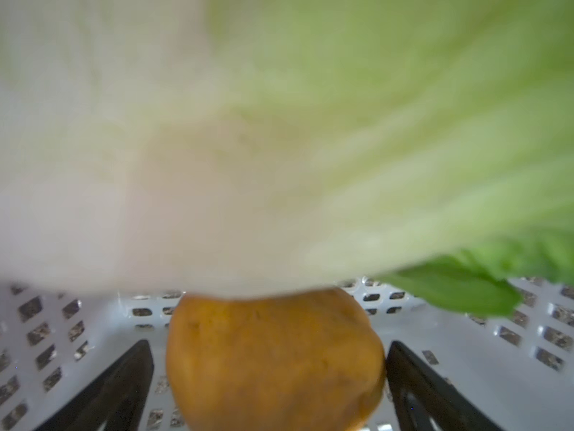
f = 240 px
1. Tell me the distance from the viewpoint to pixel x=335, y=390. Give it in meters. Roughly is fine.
0.07 meters
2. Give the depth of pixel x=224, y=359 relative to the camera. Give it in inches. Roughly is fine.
3 inches
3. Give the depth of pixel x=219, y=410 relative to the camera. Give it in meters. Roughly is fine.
0.07 meters
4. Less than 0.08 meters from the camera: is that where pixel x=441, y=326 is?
No
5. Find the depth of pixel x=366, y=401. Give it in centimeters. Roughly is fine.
8 centimeters
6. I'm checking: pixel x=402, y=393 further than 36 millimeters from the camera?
Yes
